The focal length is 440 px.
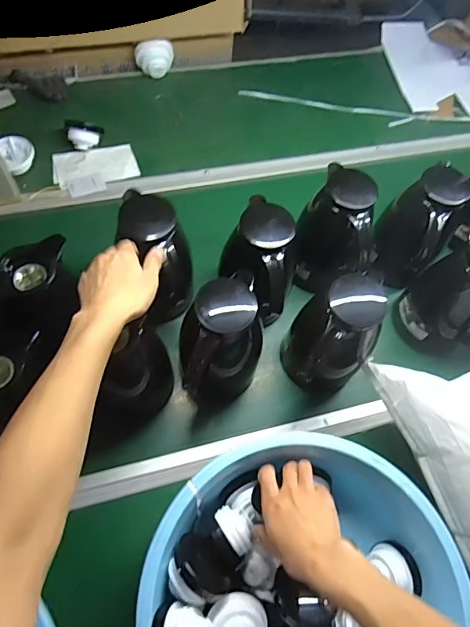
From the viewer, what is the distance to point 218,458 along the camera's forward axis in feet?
1.80

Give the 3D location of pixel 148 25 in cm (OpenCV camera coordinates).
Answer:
(-19.5, -64.7, 99.5)

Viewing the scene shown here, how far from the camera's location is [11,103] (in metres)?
1.00

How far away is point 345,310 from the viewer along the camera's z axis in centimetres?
56.9

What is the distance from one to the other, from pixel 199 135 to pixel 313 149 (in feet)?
0.90

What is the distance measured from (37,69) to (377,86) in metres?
0.81

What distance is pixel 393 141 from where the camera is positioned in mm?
1057

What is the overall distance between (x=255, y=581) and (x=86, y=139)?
0.84 meters

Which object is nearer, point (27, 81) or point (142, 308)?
point (142, 308)

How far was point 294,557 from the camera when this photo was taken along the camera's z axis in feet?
1.46

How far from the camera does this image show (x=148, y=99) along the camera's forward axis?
1019mm

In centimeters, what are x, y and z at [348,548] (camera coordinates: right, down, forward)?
(11.2, 23.2, 43.7)

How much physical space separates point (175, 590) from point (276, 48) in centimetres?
214.4

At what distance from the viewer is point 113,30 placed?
977 millimetres

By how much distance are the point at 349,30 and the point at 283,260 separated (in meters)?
1.74

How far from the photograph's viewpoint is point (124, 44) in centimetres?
101.0

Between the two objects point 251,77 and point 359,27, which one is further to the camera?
point 359,27

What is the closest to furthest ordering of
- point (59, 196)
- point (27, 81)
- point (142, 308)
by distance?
point (142, 308) < point (59, 196) < point (27, 81)

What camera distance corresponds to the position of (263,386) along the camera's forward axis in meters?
0.74

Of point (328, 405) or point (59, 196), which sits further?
point (59, 196)

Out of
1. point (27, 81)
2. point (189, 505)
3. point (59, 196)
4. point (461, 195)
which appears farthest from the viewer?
point (27, 81)

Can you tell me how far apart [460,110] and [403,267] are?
1.868ft

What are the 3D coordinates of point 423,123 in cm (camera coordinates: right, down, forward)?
(44.9, -45.3, 105.5)
